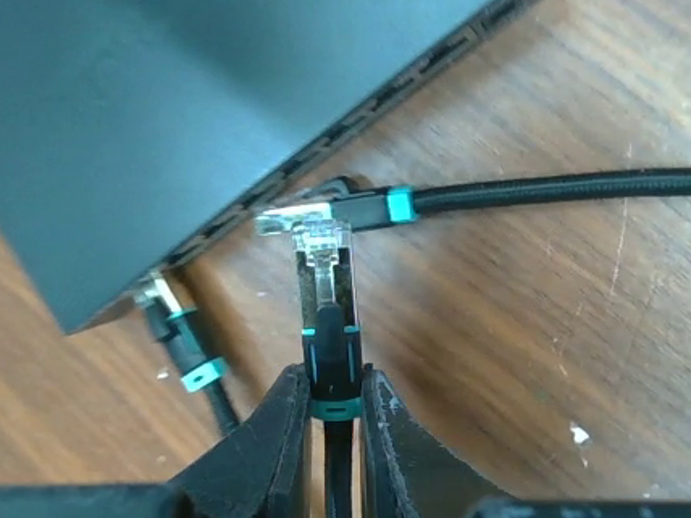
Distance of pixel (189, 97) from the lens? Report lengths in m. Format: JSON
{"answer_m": 0.158}
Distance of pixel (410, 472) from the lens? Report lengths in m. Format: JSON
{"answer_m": 0.086}
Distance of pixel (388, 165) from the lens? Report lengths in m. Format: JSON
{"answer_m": 0.170}
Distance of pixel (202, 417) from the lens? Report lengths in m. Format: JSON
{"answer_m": 0.201}
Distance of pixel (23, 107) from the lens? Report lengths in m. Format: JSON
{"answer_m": 0.176}
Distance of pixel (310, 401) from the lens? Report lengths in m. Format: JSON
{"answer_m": 0.131}
